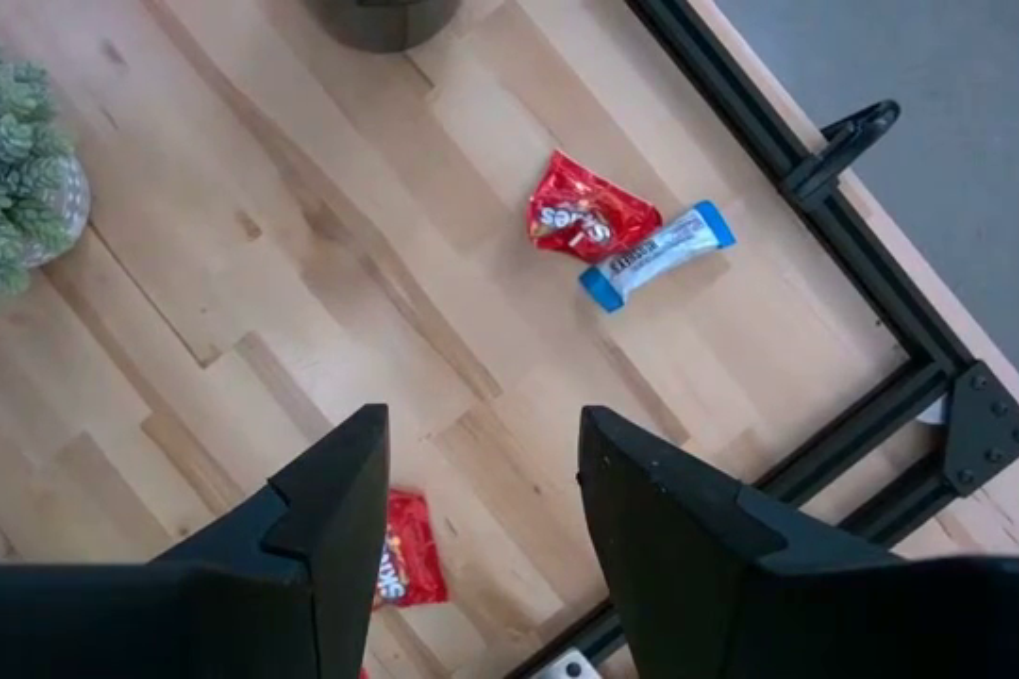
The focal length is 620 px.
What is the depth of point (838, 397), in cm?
38.7
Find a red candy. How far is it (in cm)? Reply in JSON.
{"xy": [591, 219], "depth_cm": 37.5}
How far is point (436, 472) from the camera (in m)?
0.397
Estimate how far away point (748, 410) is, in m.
0.389
